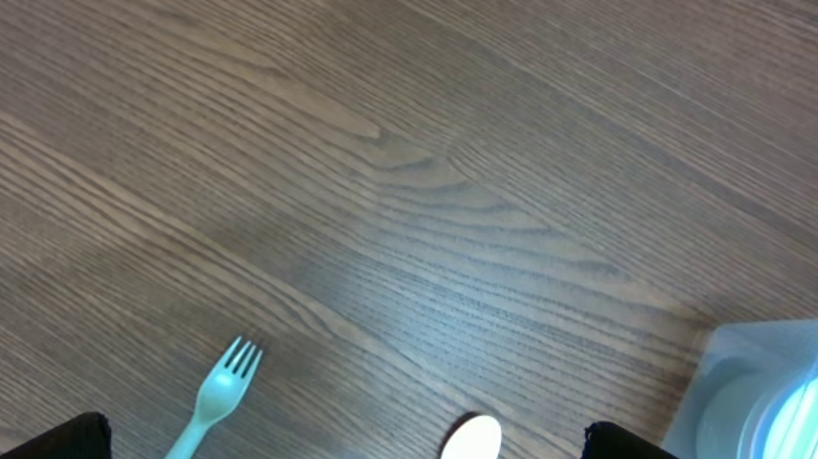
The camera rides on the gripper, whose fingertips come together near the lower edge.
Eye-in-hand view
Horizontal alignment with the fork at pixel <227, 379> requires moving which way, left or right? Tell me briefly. Left, no doubt.
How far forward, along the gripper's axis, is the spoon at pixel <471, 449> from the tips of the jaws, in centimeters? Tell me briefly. About 15.3 cm.
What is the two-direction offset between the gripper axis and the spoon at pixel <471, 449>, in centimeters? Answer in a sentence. Go 7.8 cm to the right and 16.5 cm down.
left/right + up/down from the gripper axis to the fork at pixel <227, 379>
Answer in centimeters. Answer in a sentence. In the gripper's own frame, pointing the fingers straight at the fork at pixel <227, 379> calls for a shift of 7.5 cm to the left and 12.1 cm down.
